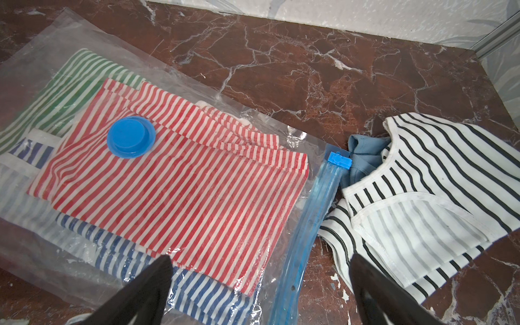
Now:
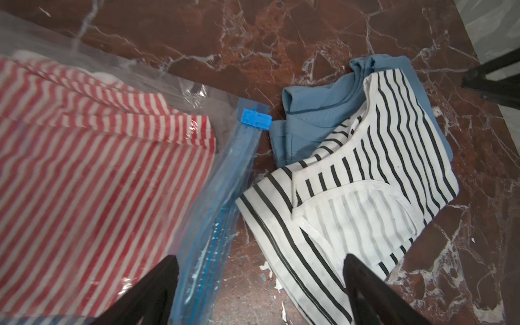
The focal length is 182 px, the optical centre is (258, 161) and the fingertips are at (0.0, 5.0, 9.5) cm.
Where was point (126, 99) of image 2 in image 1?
[255, 136]
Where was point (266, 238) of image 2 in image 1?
[340, 245]
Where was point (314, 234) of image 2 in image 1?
[369, 240]
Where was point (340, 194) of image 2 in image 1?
[386, 205]
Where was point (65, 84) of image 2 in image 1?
[222, 123]
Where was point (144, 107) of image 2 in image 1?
[265, 142]
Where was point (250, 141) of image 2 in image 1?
[335, 175]
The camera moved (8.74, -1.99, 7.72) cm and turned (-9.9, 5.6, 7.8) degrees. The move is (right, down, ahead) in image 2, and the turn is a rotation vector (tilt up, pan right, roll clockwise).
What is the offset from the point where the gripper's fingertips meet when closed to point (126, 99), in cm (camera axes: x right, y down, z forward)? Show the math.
Match in image 1: (255, 136)
Lens distortion: small
With the camera's turn undone = (255, 136) rotated by (9.9, -5.6, -7.8) degrees = (231, 105)
Disparity in x = 231 - 126 = 105 px
Pixels from centre = 231 - 258 = -27 px
Depth = (focal length × move right - pixels from centre × move ahead) / disparity = (182 × 8.74 - (-27) × 7.72) / 105 = (1590.68 - (-208.44)) / 105 = 1799.12 / 105 = 17.1 cm
Right of the camera ≈ -12.5 cm
Down from the camera ≈ -5.4 cm
From the fingertips = (right, down, depth) - fingertips = (-12.5, -5.4, 17.1) - (0.0, 5.0, 9.5) = (-12.5, -10.4, 7.6) cm
If I closed now, would that point be between the fingertips? no
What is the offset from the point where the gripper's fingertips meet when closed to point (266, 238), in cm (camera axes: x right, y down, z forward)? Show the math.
Match in image 1: (340, 245)
Lens distortion: small
With the camera's turn undone = (340, 245) rotated by (9.9, -5.6, -7.8) degrees = (323, 198)
Disparity in x = 323 - 266 = 57 px
Pixels from centre = 323 - 258 = 65 px
Depth = (focal length × move right - pixels from centre × move ahead) / disparity = (182 × 8.74 - 65 × 7.72) / 57 = (1590.68 - 501.8) / 57 = 1088.88 / 57 = 19.1 cm
Right of the camera ≈ 0.9 cm
Down from the camera ≈ 7.6 cm
From the fingertips = (right, down, depth) - fingertips = (0.9, 7.6, 19.1) - (0.0, 5.0, 9.5) = (0.9, 2.6, 9.6) cm
If I closed now, would that point be between the fingertips? no
